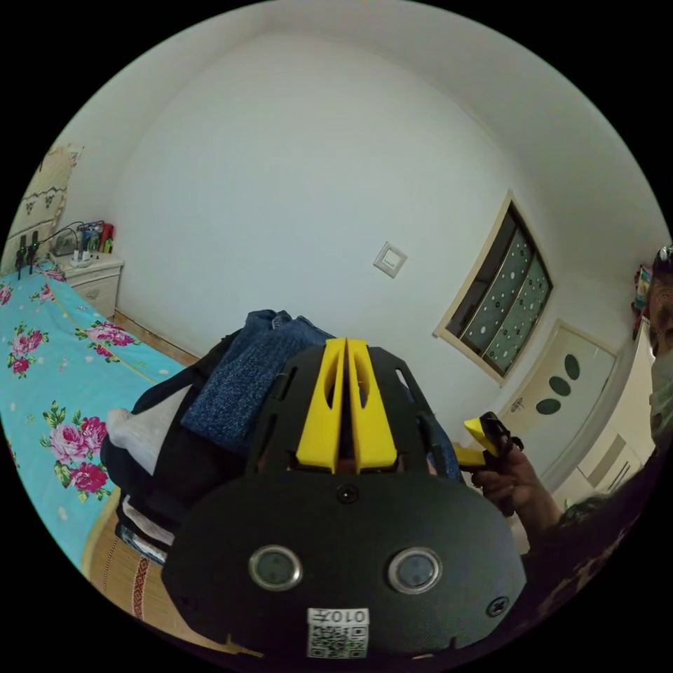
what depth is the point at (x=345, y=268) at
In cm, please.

It's 139.2 cm away.

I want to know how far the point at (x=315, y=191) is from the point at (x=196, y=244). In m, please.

Just about 0.999 m.

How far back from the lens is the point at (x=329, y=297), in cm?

The camera is 147.8 cm from the point at (x=329, y=297).

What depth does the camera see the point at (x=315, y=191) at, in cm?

The depth is 113.1 cm.

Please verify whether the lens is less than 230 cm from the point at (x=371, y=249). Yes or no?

Yes

